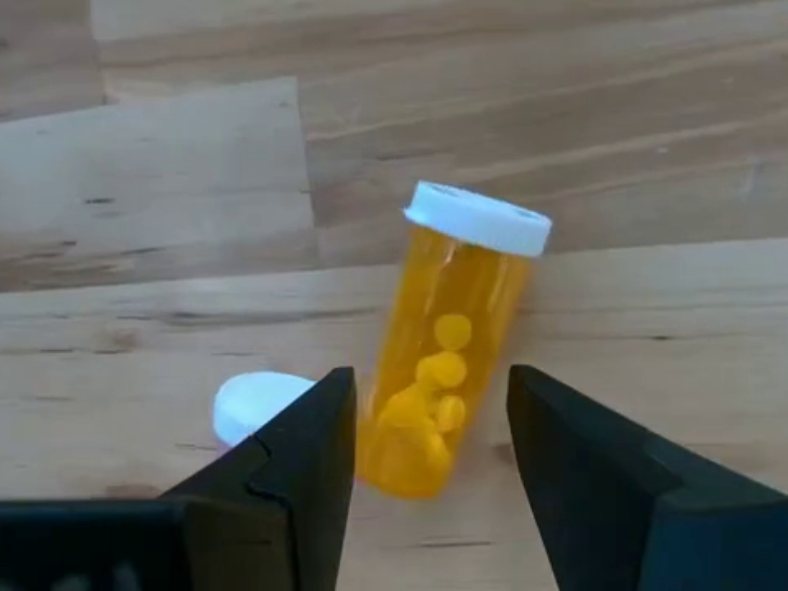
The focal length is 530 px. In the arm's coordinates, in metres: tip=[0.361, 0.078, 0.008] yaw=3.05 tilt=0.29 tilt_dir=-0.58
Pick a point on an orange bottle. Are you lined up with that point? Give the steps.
Orange bottle: pixel (440, 370)
Where the gripper would land: (441, 386)
Error right in the picture ≈ 0.001 m
Error up in the picture ≈ 0.005 m
Picture right, in the arm's axes = (cos(yaw), sin(yaw)) = (cos(3.05), sin(3.05)) = (-0.996, 0.091)
Picture up, in the arm's axes = (-sin(yaw), cos(yaw)) = (-0.091, -0.996)
Move = error right × picture right + error up × picture up = 0.001 × (-0.996, 0.091) + 0.005 × (-0.091, -0.996) = (-0.001, -0.005) m
Target = tip + move = (0.361, 0.078) + (-0.001, -0.005) = (0.360, 0.073) m
Distance to move = √((-0.001)² + (-0.005)²) = 0.005 m
Lined up (within 0.02 m)? 0.005 < 0.02, so yes
